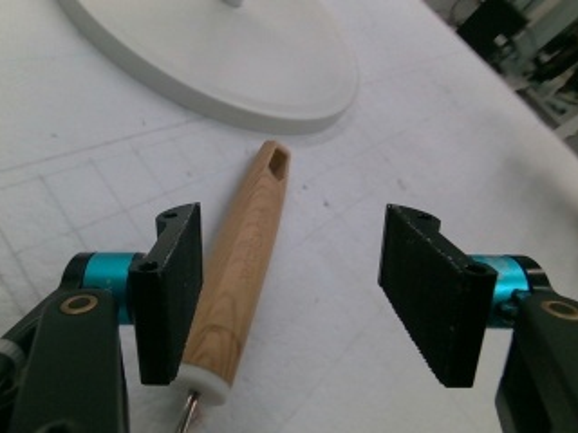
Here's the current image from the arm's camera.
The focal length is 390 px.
Which has the larger distance to the camera, the handle near (x=241, y=262) or the surface at (x=4, y=318)?
That would be the handle near (x=241, y=262).

Is the surface at (x=271, y=127) more in the foreground than the surface at (x=551, y=190)? Yes or no?
yes

Is the surface at (x=165, y=264) less than 20 cm away from where the picture was taken? Yes or no?
yes

